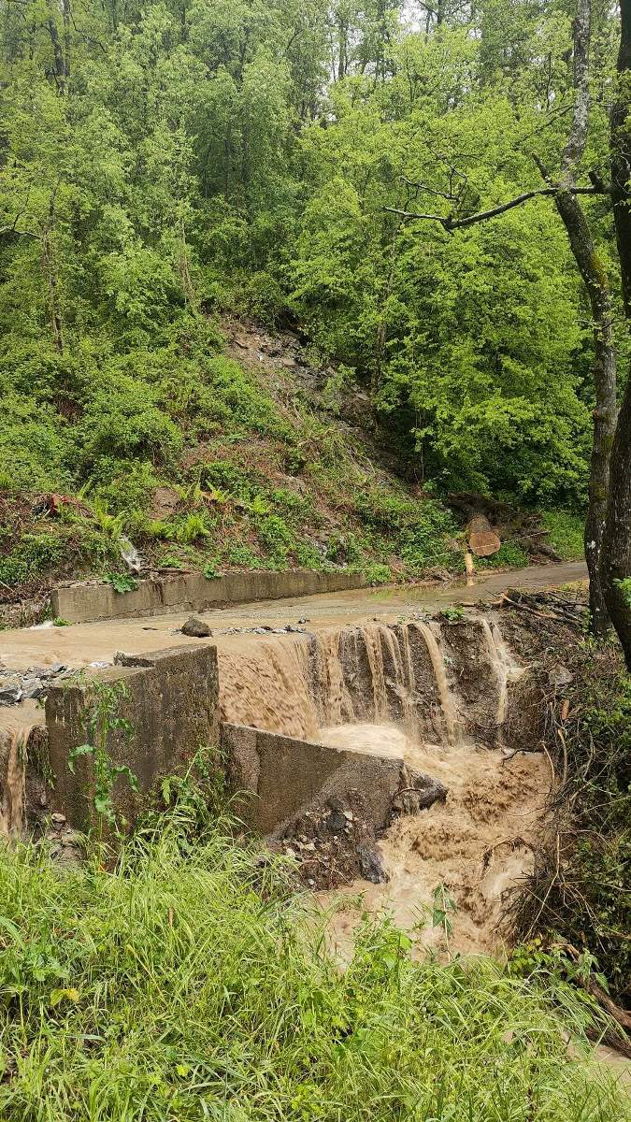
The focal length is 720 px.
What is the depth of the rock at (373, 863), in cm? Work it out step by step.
Edge pixels: (364, 844), (377, 884)
Real span ~ 37.8 cm
Span in the image = sqrt((377 - 364)**2 + (884 - 844)**2) = 42 px
Depth = focal length * real span / span in the image = 720 * 37.8 / 42 = 648.0 cm
